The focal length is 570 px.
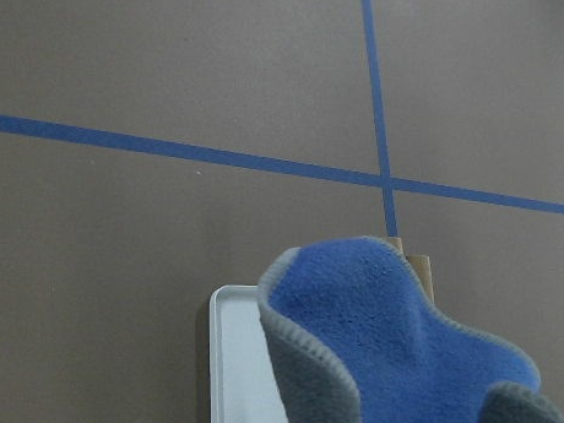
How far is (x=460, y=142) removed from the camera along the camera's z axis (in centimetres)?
51.1

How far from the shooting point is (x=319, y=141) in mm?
428

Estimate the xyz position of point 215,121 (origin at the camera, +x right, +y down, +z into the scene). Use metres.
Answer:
(-0.045, -0.060, 0.387)

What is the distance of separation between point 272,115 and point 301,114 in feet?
0.082

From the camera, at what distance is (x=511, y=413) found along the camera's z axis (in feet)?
0.491

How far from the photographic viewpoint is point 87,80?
1.149ft

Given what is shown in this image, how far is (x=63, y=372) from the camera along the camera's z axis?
297mm

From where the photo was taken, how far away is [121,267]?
1.075 ft

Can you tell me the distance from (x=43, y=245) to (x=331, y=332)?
0.182m

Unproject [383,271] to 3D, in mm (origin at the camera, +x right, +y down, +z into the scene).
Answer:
(38, 22, 209)

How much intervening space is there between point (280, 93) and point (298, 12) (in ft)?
0.258

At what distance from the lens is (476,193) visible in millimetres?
502

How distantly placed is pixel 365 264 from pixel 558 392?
371mm

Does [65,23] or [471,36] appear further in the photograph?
[471,36]

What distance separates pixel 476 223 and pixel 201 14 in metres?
0.283

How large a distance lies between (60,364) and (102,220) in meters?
0.082

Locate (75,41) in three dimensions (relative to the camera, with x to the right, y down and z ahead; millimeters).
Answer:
(-124, -103, 354)

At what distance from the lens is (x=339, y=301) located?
0.676ft

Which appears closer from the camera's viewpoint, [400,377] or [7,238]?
[400,377]

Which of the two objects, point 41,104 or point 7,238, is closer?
point 7,238

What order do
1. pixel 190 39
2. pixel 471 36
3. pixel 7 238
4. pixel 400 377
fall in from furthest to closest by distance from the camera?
pixel 471 36 > pixel 190 39 > pixel 7 238 > pixel 400 377

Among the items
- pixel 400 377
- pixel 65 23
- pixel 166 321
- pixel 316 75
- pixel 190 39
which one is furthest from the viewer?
pixel 316 75

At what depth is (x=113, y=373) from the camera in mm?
309
